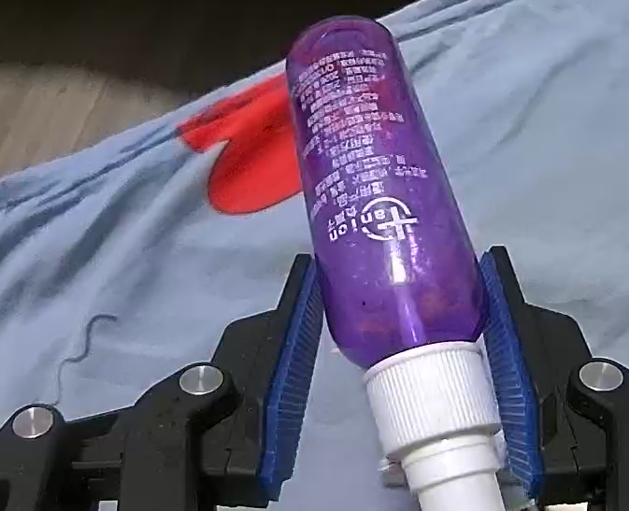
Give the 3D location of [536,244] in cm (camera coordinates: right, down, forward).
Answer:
(9.0, -0.3, 22.3)

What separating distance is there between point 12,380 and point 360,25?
21.9 centimetres

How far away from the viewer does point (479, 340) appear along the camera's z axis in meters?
0.107

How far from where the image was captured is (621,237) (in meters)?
0.216

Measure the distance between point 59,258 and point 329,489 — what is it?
15.4 cm

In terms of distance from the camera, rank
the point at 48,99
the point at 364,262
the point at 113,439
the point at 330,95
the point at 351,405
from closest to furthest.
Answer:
the point at 113,439 < the point at 364,262 < the point at 330,95 < the point at 351,405 < the point at 48,99

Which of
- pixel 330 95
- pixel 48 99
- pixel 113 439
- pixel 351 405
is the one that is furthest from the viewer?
pixel 48 99

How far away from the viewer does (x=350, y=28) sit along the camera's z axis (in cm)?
13.7

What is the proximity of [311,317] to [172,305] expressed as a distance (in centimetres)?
14.6

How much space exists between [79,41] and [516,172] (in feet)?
2.035

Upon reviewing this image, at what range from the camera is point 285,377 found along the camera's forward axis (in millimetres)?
90

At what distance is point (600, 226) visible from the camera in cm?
22.0

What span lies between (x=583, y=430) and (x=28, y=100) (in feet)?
2.351

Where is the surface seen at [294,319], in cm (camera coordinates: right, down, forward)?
(-0.4, 1.1, 10.2)

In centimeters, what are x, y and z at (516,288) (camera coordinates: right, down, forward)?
(3.7, 0.7, 10.2)

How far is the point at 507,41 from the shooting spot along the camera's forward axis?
26.1 cm

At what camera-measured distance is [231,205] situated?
0.823 ft

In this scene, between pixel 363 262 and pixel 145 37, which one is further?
pixel 145 37

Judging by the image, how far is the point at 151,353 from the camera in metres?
0.236

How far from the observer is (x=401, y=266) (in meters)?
0.104

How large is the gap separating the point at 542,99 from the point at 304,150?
167 mm

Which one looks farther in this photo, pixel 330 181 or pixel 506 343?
pixel 330 181

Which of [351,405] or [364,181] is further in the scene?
[351,405]
